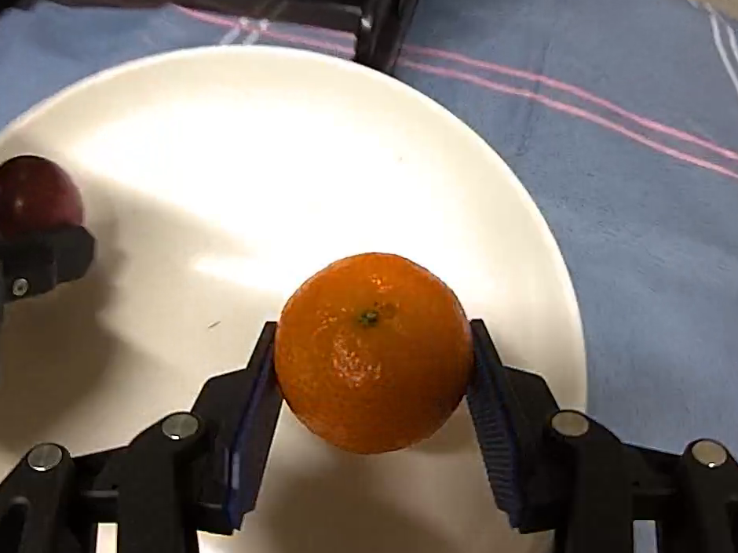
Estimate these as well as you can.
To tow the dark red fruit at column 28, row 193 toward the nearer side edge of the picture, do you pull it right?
no

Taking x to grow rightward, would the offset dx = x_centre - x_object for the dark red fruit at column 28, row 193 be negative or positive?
positive

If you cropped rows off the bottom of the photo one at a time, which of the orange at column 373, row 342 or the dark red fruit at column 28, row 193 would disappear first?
the orange

